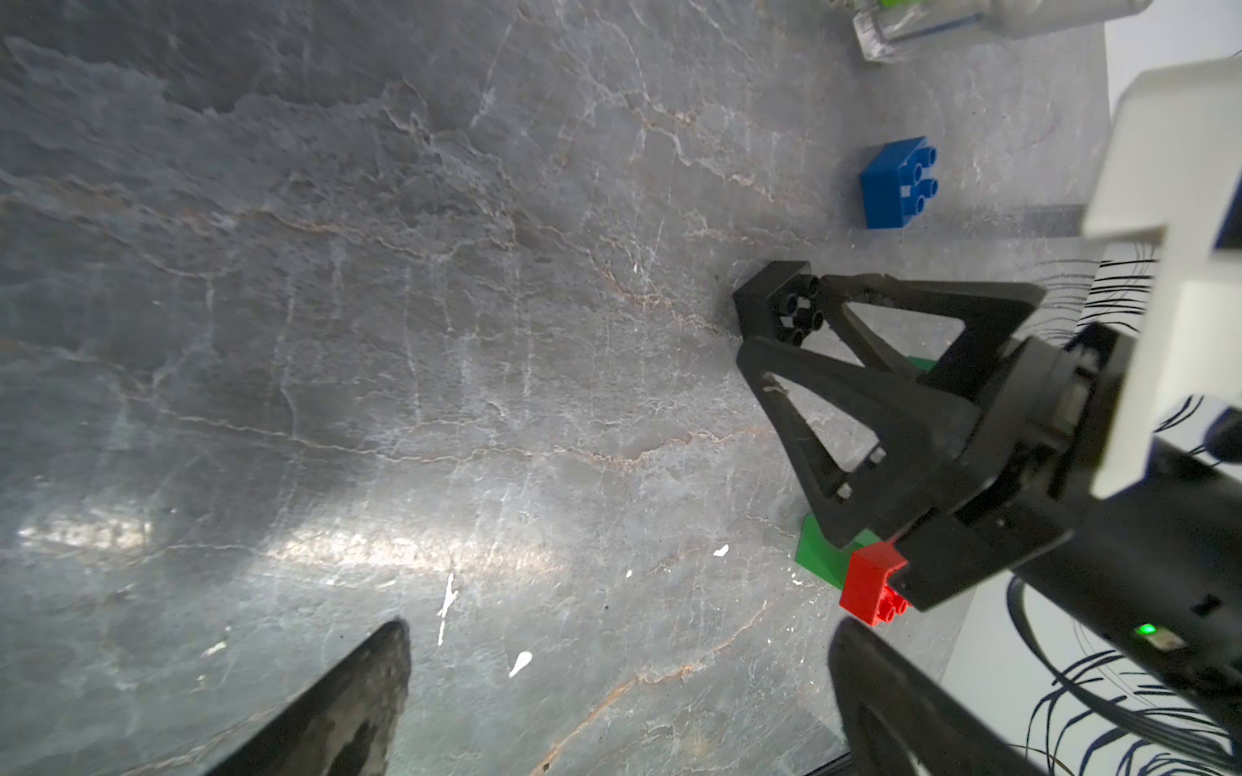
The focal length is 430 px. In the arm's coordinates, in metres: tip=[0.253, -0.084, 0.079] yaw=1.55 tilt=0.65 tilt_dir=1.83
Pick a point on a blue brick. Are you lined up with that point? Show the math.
Blue brick: at (898, 181)
Going straight down, the gripper lands at: (495, 496)
Gap right in the picture ≈ 0.214 m
Gap up in the picture ≈ 0.106 m
Picture right, in the arm's axes = (cos(yaw), sin(yaw)) = (cos(1.55), sin(1.55)) = (0.021, 1.000)
Picture up, in the arm's axes = (-sin(yaw), cos(yaw)) = (-1.000, 0.021)
Move = gap right × picture right + gap up × picture up = 0.214 × (0.021, 1.000) + 0.106 × (-1.000, 0.021) = (-0.102, 0.216) m
New position = tip + move = (0.253, -0.084) + (-0.102, 0.216) = (0.151, 0.132) m
Length of the move = √((-0.102)² + 0.216²) = 0.239 m
Lined up (within 0.02 m)? 0.239 ≥ 0.02, so no
